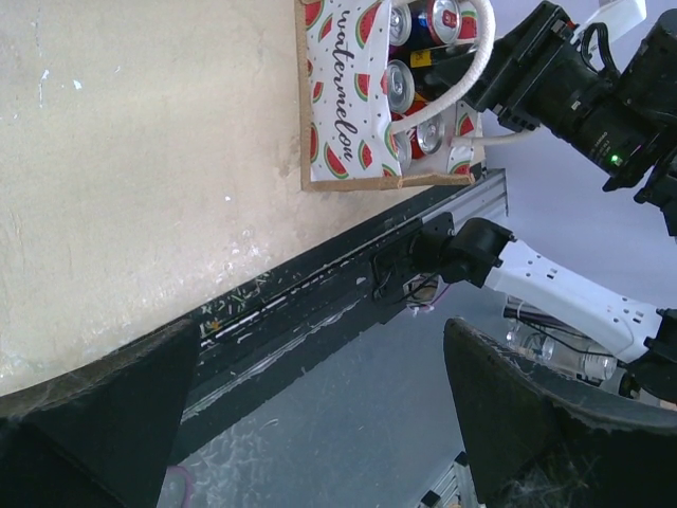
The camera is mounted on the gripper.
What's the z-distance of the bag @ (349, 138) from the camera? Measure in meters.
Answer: ~0.433 m
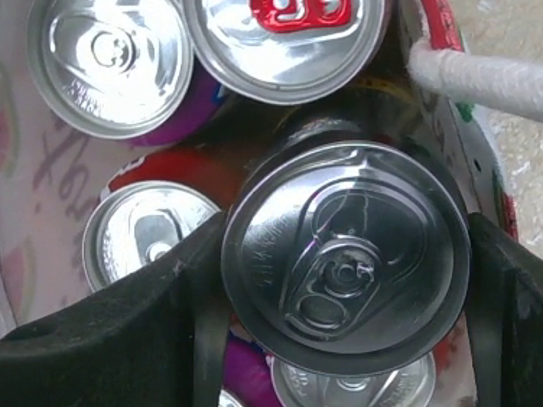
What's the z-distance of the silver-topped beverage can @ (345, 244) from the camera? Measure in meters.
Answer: ~0.119 m
